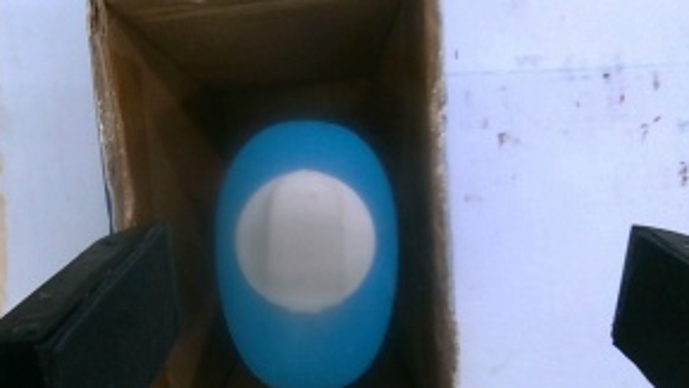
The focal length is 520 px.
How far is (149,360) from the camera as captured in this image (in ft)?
0.281

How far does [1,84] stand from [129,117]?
223 mm

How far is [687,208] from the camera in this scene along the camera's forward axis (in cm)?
32.2

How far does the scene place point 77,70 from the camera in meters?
0.321

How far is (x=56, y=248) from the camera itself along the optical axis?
0.320m

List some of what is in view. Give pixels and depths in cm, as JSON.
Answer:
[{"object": "box", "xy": [435, 165], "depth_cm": 15.2}, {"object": "bottle", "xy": [306, 253], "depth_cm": 13.5}]

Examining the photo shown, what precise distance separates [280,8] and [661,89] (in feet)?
0.877

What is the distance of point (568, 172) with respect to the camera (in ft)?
1.050

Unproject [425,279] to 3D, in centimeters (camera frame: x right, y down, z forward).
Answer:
(2.6, 2.8, 16.8)

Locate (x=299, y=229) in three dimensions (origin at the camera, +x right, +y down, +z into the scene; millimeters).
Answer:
(-12, 9, 135)

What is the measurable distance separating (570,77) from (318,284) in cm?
25.5

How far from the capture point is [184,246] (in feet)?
0.678

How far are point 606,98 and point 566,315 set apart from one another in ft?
0.449

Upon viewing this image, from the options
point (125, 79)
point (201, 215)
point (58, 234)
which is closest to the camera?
point (125, 79)

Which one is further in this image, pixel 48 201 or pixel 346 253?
pixel 48 201

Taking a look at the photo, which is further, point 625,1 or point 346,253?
point 625,1

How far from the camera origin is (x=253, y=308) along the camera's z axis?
0.140m

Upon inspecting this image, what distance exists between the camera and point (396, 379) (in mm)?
212
